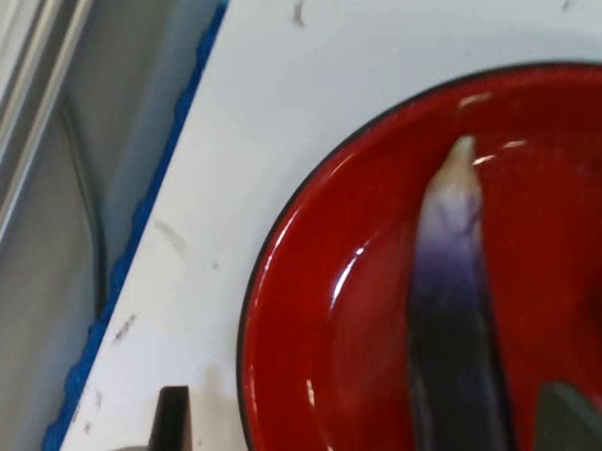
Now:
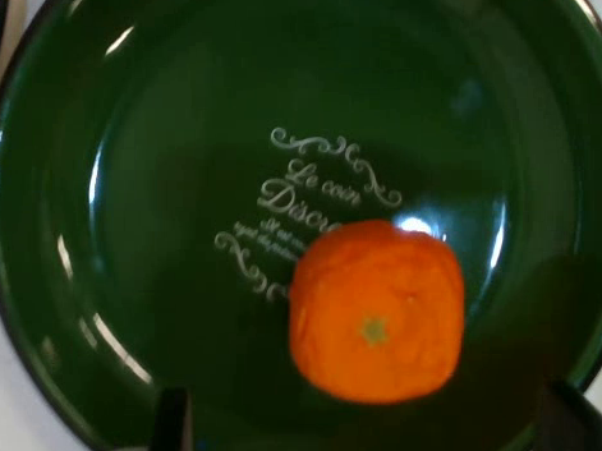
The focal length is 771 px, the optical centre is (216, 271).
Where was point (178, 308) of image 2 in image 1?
out of view
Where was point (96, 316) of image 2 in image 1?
out of view
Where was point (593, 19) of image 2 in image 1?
out of view
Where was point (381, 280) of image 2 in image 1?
out of view
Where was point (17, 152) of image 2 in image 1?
out of view
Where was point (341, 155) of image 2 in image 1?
out of view
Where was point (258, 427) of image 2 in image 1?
out of view
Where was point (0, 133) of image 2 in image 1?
out of view
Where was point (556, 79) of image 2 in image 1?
out of view
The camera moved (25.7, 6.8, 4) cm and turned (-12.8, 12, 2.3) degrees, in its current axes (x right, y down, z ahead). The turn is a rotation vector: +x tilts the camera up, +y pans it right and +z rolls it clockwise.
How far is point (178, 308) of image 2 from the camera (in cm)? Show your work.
In image 1: out of view, so can't triangulate
Estimated depth ≈ 30.3 cm
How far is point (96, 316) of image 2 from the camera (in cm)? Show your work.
In image 1: out of view, so can't triangulate
Estimated depth ≈ 30.5 cm
